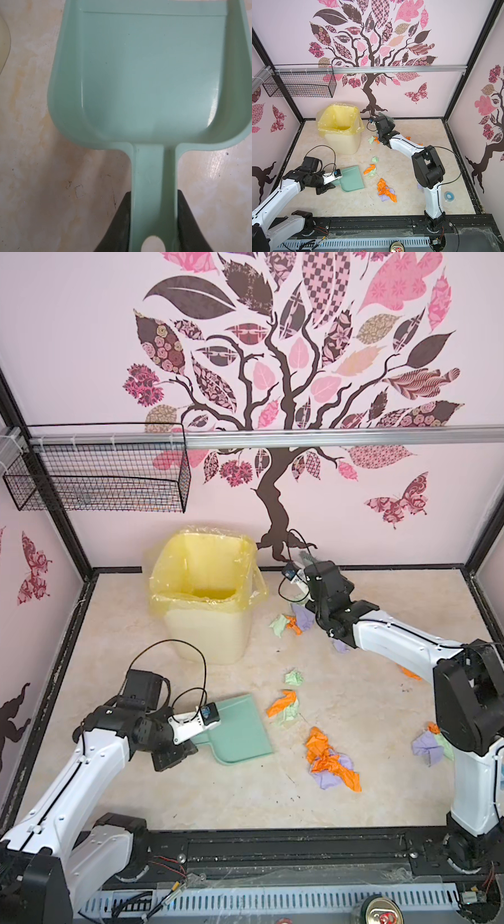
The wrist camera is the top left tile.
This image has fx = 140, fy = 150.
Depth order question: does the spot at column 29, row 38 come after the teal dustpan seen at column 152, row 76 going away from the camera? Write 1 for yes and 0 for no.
1
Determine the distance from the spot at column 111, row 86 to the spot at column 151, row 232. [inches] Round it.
It comes to 4 inches.
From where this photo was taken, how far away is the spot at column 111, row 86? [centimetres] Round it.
It's roughly 13 centimetres from the lens.
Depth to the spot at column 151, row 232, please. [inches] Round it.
3 inches or so.
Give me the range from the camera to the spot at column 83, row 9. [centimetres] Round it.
Somewhere near 13 centimetres.
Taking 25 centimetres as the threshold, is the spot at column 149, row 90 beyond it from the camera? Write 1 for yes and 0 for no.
0
